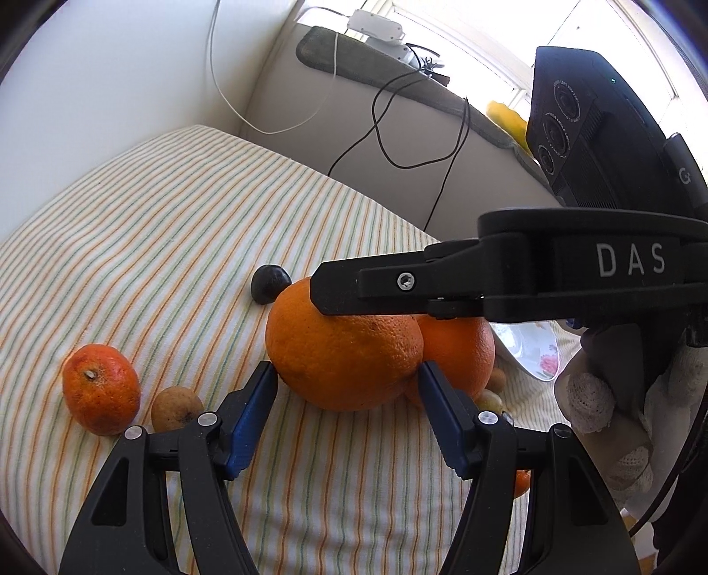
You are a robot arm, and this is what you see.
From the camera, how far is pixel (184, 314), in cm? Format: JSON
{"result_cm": 12.8}
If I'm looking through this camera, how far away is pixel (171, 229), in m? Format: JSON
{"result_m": 0.158}
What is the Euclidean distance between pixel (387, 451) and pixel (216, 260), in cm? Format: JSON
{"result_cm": 15.5}
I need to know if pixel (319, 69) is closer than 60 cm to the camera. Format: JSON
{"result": true}
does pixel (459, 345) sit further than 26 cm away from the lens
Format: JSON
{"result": false}
